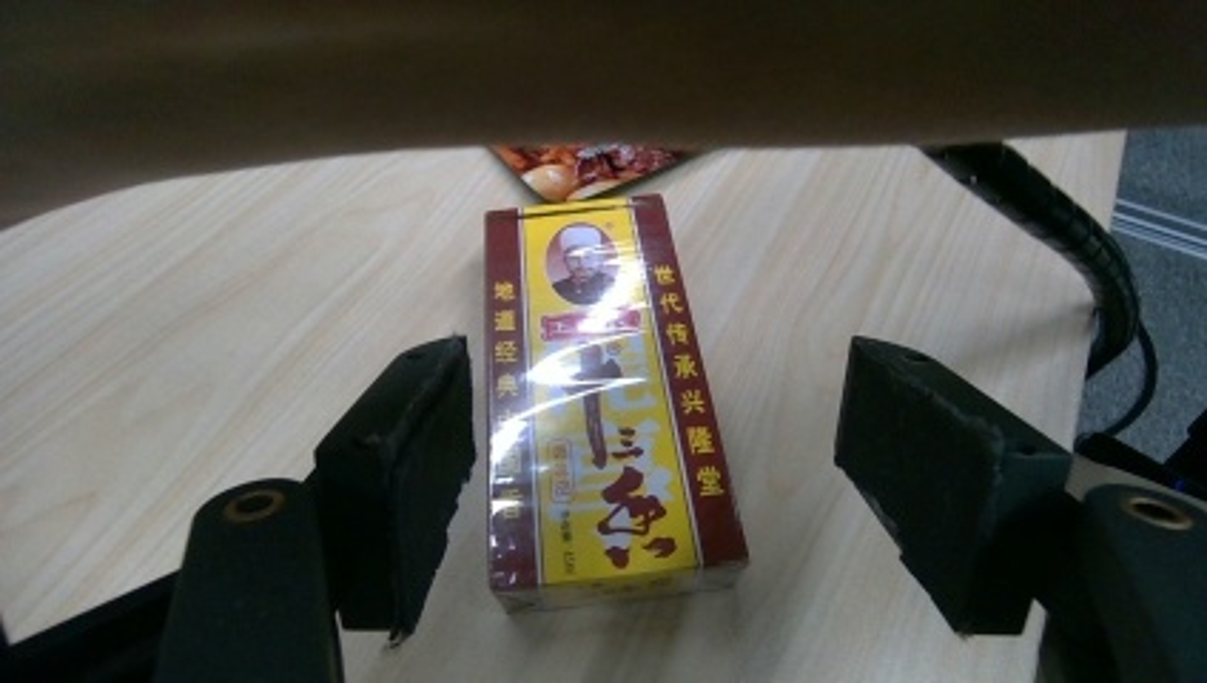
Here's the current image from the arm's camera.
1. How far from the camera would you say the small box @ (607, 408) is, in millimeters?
The estimated depth of the small box @ (607, 408) from the camera is 158 mm.
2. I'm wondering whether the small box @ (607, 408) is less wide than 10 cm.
yes
